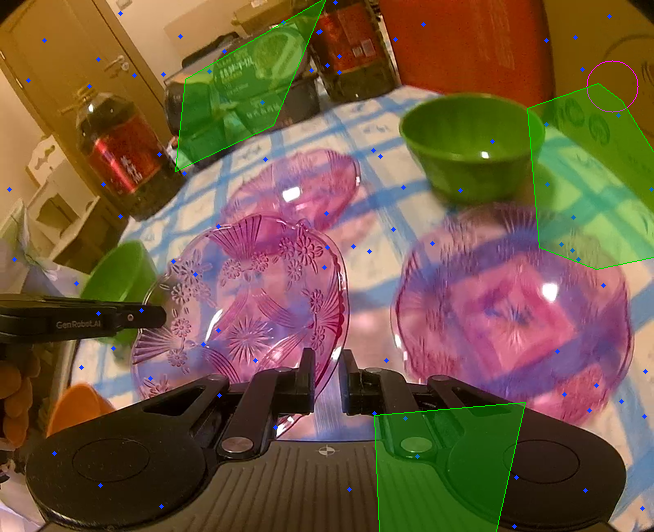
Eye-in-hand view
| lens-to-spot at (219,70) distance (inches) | 19 |
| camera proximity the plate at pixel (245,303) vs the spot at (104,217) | plate at pixel (245,303) |
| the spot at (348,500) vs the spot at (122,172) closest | spot at (348,500) |
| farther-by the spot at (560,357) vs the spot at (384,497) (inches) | 5 |
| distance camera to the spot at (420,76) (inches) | 18 |
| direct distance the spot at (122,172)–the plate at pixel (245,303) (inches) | 20 |
